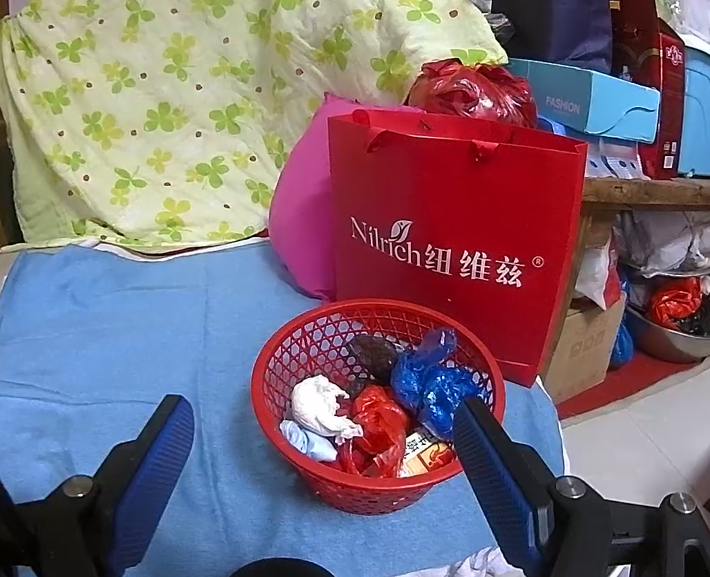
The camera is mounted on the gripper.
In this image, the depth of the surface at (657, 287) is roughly 106.3 cm.
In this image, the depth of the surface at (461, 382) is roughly 38.7 cm.
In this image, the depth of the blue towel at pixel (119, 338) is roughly 66.0 cm.
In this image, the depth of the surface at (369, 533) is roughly 38.5 cm.
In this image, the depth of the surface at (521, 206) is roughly 42.5 cm.
